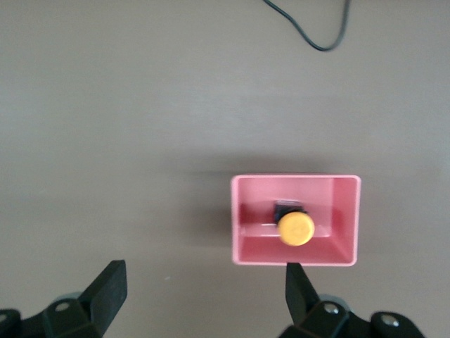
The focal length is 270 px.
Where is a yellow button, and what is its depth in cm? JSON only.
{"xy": [296, 225], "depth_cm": 30.4}
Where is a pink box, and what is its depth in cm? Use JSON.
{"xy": [328, 197], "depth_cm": 37.9}
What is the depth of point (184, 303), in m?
0.412
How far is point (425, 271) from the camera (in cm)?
38.3
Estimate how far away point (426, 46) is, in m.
0.348
